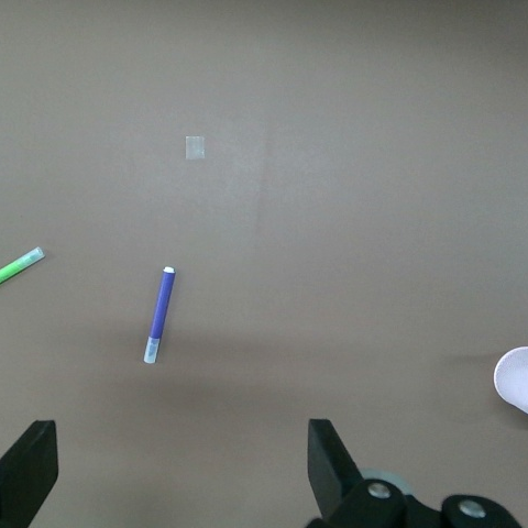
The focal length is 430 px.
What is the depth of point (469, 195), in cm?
55.0
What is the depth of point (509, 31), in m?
0.53
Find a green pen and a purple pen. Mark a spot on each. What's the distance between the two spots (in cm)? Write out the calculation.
Green pen: pixel (32, 257), depth ≈ 57.3 cm
Purple pen: pixel (168, 274), depth ≈ 56.7 cm
Difference in the image plane ≈ 18.6 cm
Depth difference = 57.3 - 56.7 = 0.6 cm
Straight-line distance = √(difference in the image plane² + depth difference²) = √(18.6² + 0.6²) = 18.6 cm
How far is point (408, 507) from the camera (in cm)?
10.0
